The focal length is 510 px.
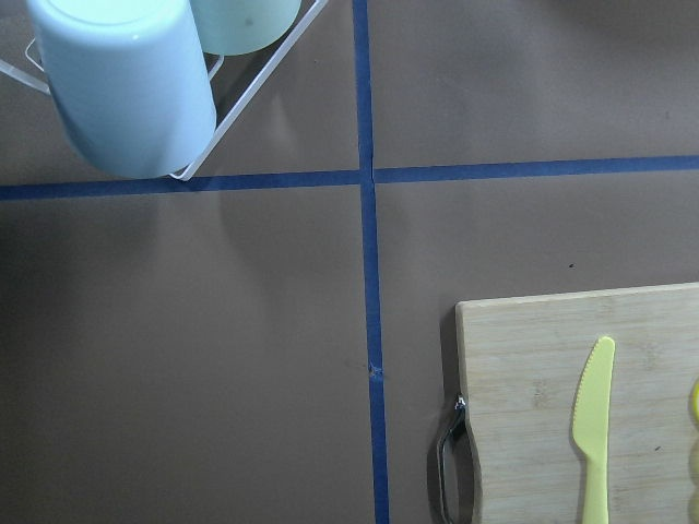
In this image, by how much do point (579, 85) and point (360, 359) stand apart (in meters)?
0.237

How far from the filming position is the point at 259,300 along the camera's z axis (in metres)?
0.344

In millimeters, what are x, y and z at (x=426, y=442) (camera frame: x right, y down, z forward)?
(52, 121, 347)

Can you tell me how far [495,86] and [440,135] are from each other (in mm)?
49

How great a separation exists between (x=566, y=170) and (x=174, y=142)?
252 millimetres

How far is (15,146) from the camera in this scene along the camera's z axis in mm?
340

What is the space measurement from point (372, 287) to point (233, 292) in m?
0.095

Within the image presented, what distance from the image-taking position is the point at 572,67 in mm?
342

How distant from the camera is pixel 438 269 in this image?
344mm

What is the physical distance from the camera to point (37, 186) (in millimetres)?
341

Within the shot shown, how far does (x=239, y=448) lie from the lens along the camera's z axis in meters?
0.345

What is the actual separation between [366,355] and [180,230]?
0.495ft

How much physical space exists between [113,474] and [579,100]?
405mm

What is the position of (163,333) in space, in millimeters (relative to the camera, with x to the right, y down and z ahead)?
(-126, 46, 343)

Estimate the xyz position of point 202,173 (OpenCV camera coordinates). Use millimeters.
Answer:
(-99, -62, 342)

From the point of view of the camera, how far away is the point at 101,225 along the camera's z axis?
0.342m

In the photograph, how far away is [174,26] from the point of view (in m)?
0.196

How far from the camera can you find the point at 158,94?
8.38 inches
